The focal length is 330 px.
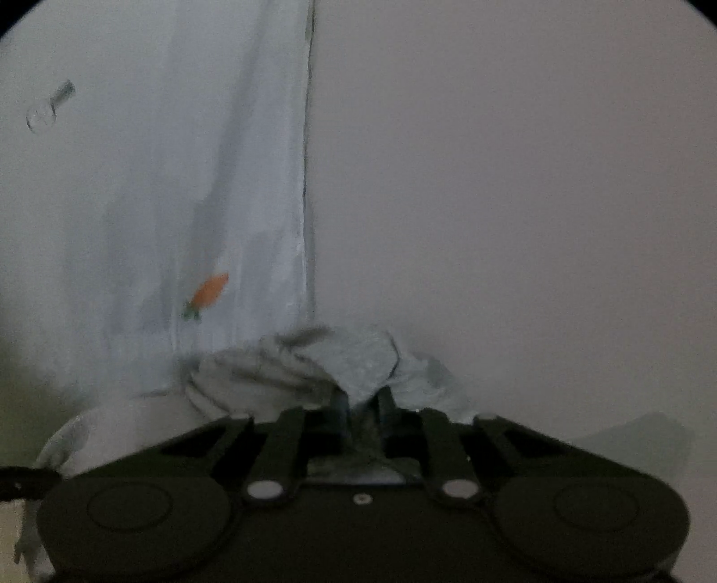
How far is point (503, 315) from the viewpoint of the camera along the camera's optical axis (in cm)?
19.1

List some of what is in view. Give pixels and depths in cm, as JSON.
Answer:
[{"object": "bare wall", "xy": [516, 179], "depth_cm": 16.1}]

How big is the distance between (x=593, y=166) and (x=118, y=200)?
0.360 m

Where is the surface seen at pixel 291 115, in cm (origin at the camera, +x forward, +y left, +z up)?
(31.1, 8.3, 21.3)

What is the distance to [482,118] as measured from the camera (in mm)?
165

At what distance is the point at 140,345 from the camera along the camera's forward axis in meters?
0.296

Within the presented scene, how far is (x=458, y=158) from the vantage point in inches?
7.38

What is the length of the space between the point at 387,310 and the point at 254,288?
174 millimetres

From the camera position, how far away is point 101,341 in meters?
0.260

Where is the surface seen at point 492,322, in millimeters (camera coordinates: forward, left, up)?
(199, -79, -7)

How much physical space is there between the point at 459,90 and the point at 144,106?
0.269 meters

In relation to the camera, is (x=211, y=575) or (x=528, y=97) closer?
(x=211, y=575)

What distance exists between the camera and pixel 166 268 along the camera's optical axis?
29.2cm

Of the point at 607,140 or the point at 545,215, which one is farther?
the point at 545,215

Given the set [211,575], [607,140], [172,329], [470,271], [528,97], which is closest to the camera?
[211,575]

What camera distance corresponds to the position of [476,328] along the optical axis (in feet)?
0.692

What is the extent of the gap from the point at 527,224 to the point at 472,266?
0.157 ft

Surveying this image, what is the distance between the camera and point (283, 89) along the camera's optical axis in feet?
0.957
